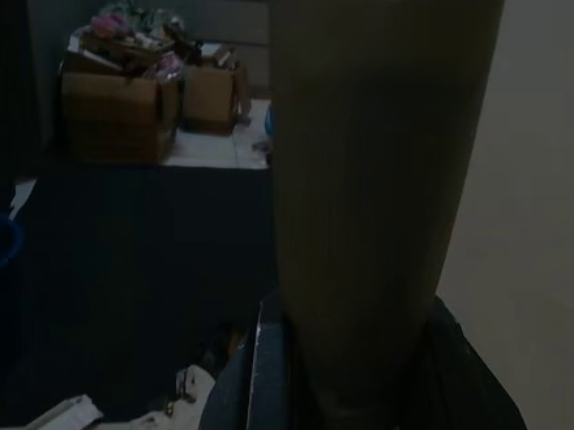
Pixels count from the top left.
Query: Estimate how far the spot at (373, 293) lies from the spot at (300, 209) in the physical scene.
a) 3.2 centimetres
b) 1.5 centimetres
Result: b)
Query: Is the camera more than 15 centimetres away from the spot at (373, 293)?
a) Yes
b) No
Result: b)
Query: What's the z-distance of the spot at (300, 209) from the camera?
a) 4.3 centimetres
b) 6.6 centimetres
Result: b)
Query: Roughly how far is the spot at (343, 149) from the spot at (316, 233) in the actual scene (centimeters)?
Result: 1.2 centimetres
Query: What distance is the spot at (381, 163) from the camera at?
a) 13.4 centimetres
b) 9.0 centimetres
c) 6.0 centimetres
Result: c)
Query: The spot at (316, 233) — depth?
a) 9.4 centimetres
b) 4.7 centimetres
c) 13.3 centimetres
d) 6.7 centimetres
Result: d)
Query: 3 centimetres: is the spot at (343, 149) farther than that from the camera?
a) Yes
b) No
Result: a)
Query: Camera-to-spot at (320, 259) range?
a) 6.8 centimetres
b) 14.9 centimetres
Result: a)
